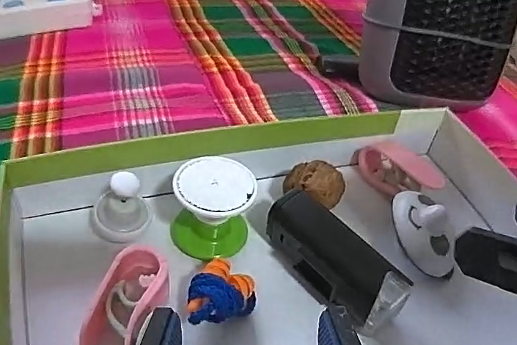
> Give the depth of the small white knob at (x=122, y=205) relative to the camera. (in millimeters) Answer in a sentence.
Measured from the camera, the small white knob at (x=122, y=205) is 181 millimeters away.
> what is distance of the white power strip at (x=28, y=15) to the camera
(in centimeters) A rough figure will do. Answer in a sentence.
Relative to the camera, the white power strip at (x=28, y=15) sits at a depth of 32 centimeters.
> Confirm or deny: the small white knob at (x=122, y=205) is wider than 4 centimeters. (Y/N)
N
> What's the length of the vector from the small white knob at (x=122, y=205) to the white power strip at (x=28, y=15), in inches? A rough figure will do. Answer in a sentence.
Measured in 3D, the distance from the small white knob at (x=122, y=205) to the white power strip at (x=28, y=15) is 10 inches.
